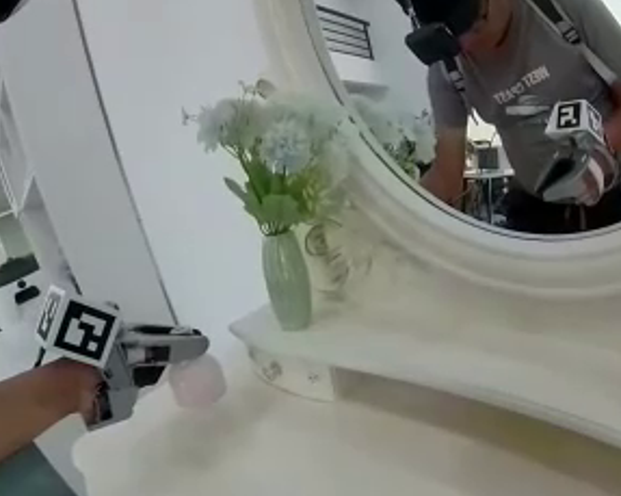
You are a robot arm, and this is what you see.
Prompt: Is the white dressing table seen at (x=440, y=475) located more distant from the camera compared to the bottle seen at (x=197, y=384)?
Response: No

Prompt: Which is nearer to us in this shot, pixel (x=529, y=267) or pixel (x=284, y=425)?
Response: Pixel (x=529, y=267)

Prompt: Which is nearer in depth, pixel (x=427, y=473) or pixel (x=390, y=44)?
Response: Pixel (x=427, y=473)

